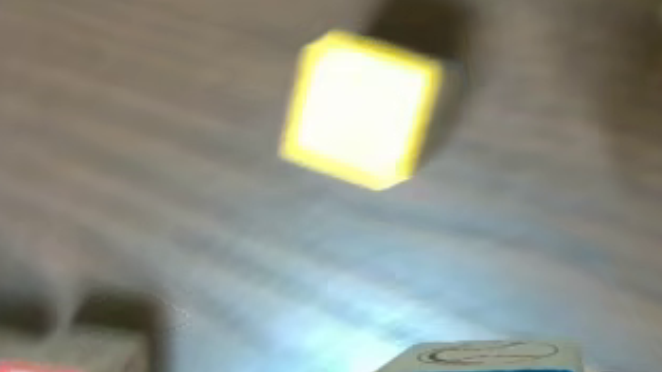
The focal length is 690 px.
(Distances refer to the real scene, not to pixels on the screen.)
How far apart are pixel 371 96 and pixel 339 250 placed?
59 millimetres

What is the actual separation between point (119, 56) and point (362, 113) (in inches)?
3.63

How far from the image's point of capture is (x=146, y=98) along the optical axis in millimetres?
221

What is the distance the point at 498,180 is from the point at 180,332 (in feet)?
0.372

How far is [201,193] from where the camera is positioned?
0.220 meters

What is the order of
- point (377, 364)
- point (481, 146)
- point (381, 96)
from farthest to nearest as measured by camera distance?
point (377, 364)
point (481, 146)
point (381, 96)

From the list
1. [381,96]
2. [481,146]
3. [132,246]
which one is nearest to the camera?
[381,96]

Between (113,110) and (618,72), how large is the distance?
151mm

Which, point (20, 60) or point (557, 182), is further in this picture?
point (20, 60)

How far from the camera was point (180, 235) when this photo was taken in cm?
22.5

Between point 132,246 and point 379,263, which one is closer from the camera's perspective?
point 379,263

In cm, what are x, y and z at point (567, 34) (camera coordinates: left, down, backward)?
(-6.3, -4.0, -17.5)

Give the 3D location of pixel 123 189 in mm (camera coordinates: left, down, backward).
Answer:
(63, 1, -229)

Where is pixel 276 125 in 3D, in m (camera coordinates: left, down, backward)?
(0.015, -0.018, -0.208)

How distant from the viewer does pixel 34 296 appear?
24.7cm

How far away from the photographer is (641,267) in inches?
6.98

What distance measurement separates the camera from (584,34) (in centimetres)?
17.4

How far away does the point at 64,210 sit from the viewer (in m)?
0.238

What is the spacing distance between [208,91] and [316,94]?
5.5cm

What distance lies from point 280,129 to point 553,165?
8.0 cm

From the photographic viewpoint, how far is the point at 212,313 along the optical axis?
22.5 centimetres

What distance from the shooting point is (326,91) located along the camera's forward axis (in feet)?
0.555

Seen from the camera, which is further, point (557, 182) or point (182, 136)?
point (182, 136)
